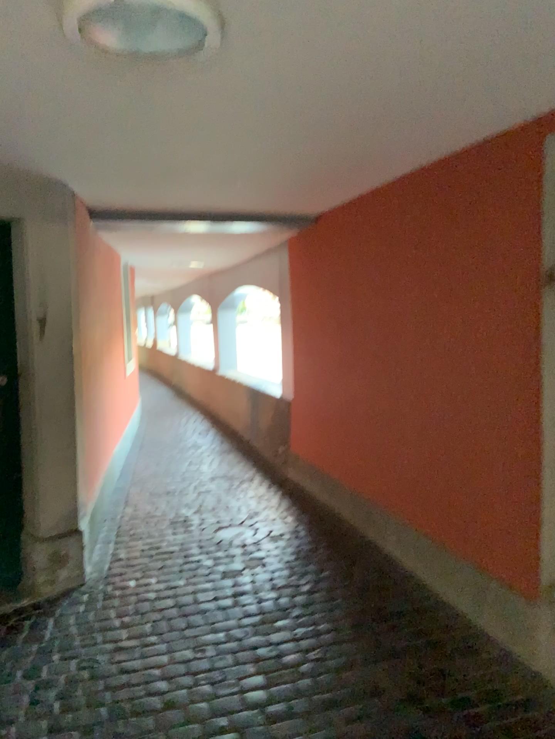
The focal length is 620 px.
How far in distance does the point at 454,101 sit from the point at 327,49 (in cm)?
62

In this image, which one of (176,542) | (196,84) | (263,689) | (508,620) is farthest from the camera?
(176,542)

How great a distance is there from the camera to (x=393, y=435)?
345 cm

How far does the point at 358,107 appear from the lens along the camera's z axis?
2051mm

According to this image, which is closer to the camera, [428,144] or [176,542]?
[428,144]

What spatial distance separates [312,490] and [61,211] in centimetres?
271

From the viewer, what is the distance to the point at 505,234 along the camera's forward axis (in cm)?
248

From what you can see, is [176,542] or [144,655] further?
[176,542]

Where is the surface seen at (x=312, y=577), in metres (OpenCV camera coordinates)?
(0.19, 1.13, 3.23)

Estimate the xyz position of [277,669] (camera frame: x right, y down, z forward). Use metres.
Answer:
(0.00, 1.22, 2.43)

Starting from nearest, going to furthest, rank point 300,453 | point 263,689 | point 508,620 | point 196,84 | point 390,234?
1. point 196,84
2. point 263,689
3. point 508,620
4. point 390,234
5. point 300,453

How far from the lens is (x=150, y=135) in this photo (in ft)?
7.53

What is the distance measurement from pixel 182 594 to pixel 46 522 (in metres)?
0.78

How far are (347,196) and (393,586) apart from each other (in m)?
2.18

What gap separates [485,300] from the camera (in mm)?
2627

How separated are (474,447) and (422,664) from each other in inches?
36.3

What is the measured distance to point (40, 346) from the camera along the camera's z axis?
10.2 feet

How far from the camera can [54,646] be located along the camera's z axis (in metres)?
2.64

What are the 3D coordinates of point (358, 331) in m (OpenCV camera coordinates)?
(0.51, -0.18, 3.83)

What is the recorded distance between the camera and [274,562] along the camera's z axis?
341 cm

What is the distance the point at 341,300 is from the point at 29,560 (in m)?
2.38

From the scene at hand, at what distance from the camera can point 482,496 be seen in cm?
270

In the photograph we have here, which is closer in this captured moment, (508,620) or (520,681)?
(520,681)
